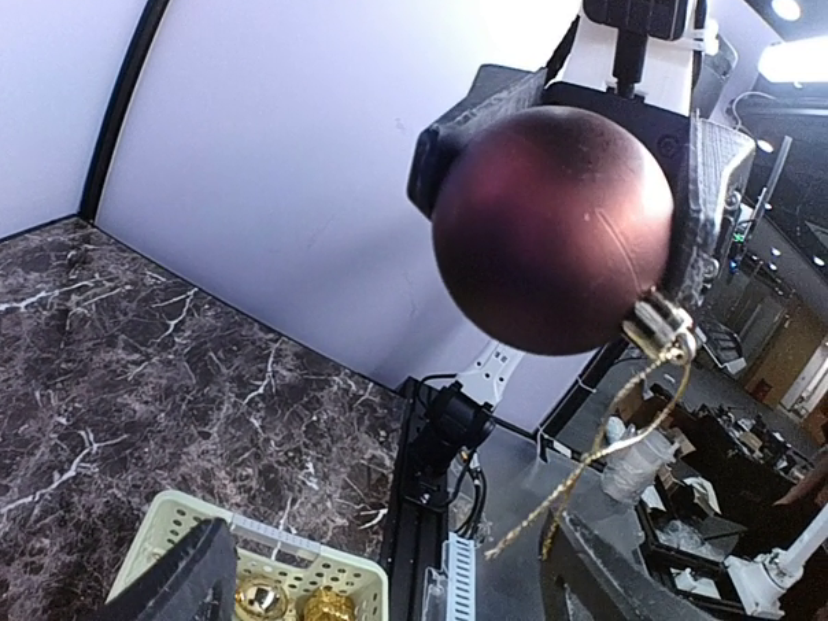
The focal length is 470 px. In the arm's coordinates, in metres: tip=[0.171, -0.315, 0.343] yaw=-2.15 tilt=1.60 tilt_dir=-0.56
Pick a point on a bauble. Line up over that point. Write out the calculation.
Bauble: pixel (554, 230)
Where the gripper would land: (388, 543)
Gap right in the picture ≈ -0.009 m (as if seen from straight overhead; perspective puts the point's pixel right of the landing spot)
Gap up in the picture ≈ 0.000 m
Picture right, in the arm's axes = (cos(yaw), sin(yaw)) = (cos(-2.15), sin(-2.15)) = (-0.547, -0.837)
Picture up, in the arm's axes = (-sin(yaw), cos(yaw)) = (0.837, -0.547)
Move = gap right * picture right + gap up * picture up = -0.009 * (-0.547, -0.837) + 0.000 * (0.837, -0.547) = (0.005, 0.008) m
Target = tip + move = (0.171, -0.315) + (0.005, 0.008) = (0.176, -0.307) m
Length of the move = sqrt(0.005^2 + 0.008^2) = 0.009 m
Lined up already (within 0.02 m)? 0.009 < 0.02, so yes
